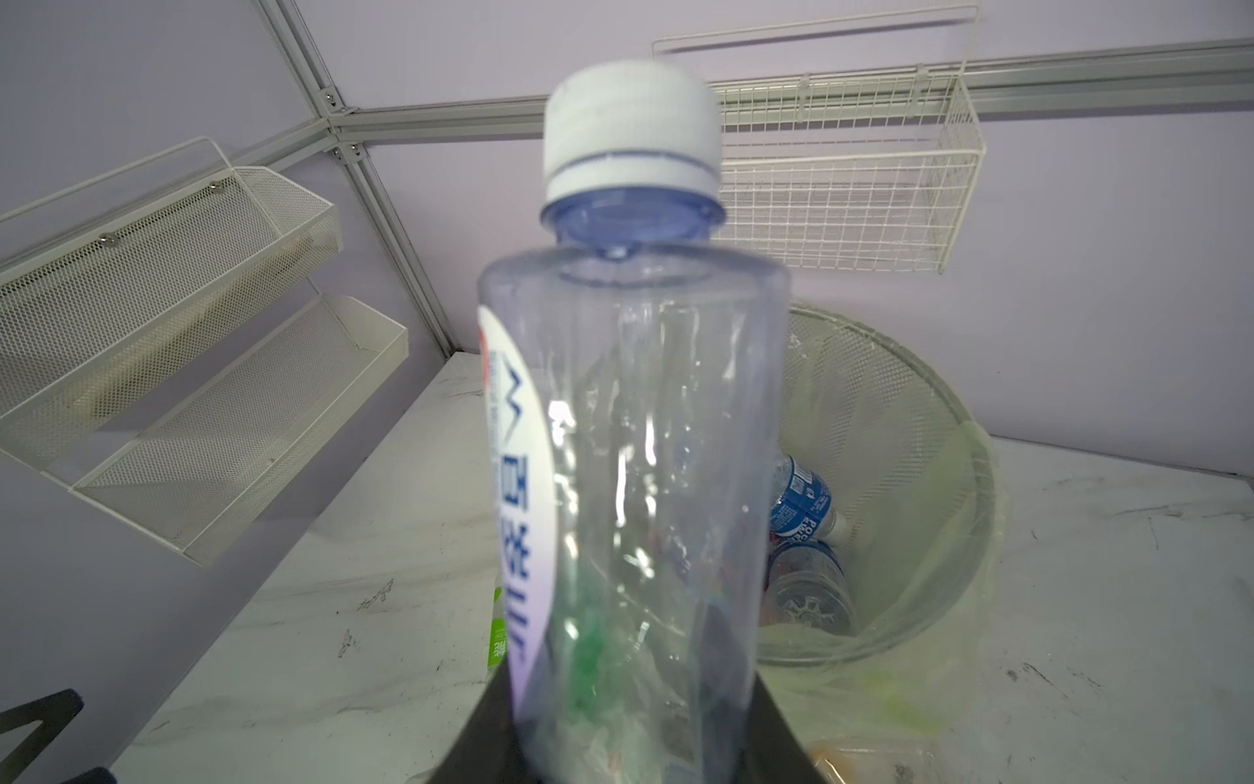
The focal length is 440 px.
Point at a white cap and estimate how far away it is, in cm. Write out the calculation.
Position in the image: (629, 107)
Opposite edges: (544, 132), (720, 129)
Size in pixels = √((720 - 544)² + (132 - 129)²) = 176 px
Physical size ≈ 2.7 cm
Distance from the camera = focal length × physical size / size in pixels = 440 × 2.7 / 176 = 6.8 cm
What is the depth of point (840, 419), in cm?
35.6
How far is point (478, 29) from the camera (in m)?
0.49
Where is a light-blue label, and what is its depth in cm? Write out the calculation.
Position in the image: (799, 513)
Opposite edges: (789, 540), (813, 473)
Size in pixels = √((813 - 789)² + (540 - 473)²) = 71 px
Physical size ≈ 6.4 cm
Distance from the camera = focal length × physical size / size in pixels = 440 × 6.4 / 71 = 39.7 cm
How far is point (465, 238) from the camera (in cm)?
70.8
